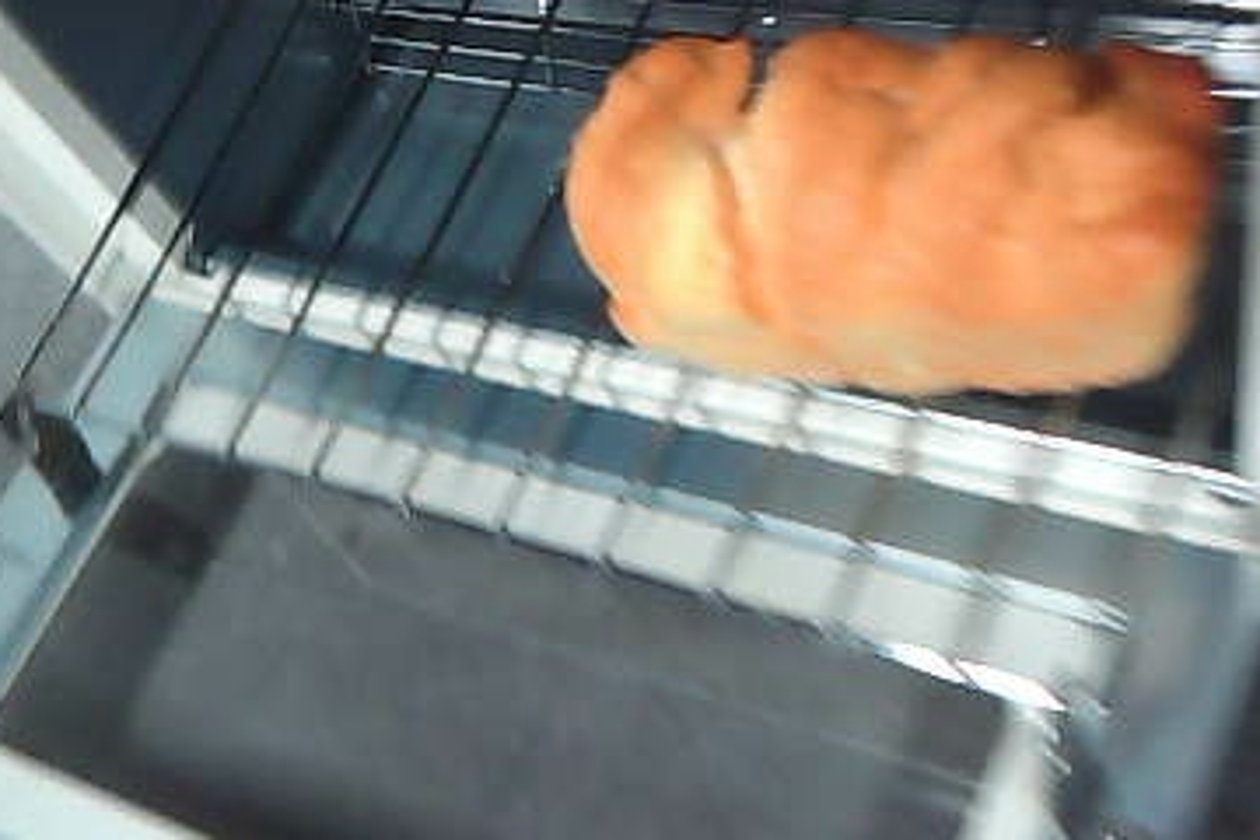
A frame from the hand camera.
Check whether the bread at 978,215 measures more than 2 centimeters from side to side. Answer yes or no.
yes
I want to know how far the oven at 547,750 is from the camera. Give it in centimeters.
36.1
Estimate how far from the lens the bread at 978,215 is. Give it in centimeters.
23.4
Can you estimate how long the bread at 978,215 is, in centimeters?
10.5
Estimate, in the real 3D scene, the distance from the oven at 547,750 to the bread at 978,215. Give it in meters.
0.172
